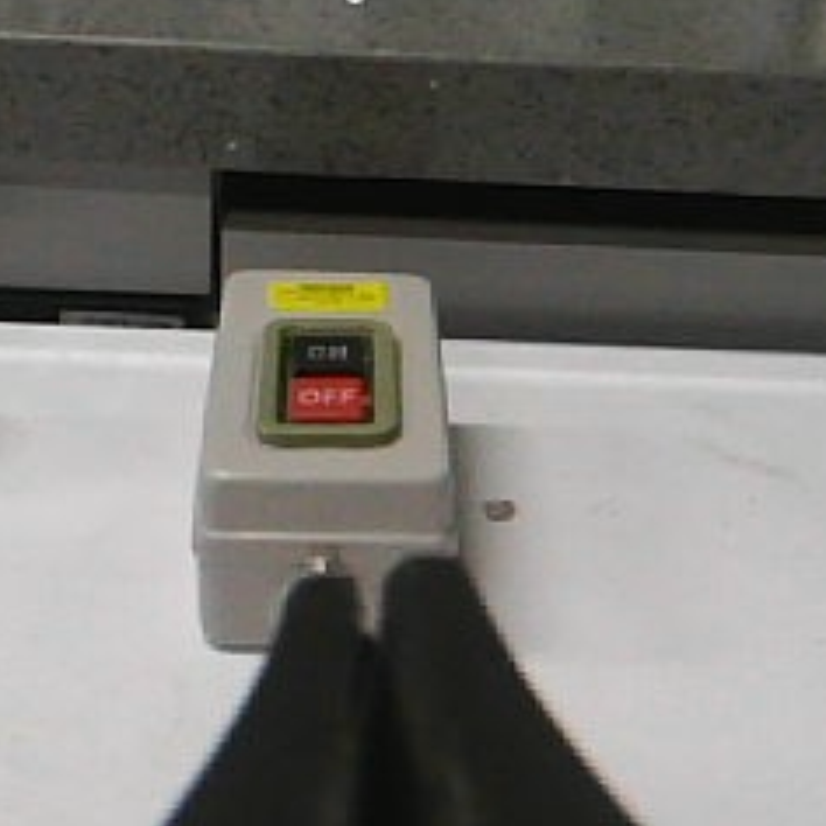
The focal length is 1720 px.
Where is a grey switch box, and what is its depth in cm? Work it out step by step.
Position in the image: (323, 477)
Edges: (201, 458), (449, 458)
Apparent size = 449 - 201 = 248 px
Actual size ≈ 5.6 cm
Distance = focal length × actual size / apparent size = 1720 × 5.6 / 248 = 38.8 cm
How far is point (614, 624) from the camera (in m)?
0.42
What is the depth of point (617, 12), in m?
0.54
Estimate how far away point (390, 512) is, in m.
0.38
